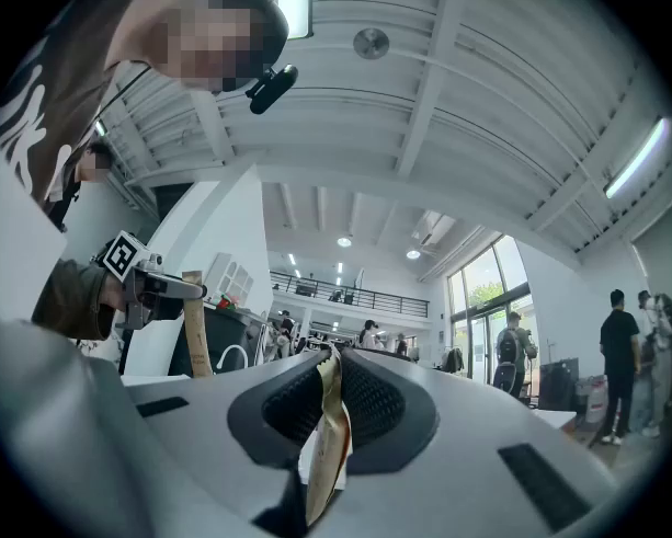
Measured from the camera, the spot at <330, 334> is 272 inches away.
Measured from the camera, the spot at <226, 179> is 51 inches away.
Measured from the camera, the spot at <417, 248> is 259 inches away.
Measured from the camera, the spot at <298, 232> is 297 inches away.
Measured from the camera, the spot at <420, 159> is 52 inches away.
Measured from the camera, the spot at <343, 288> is 279 inches away.
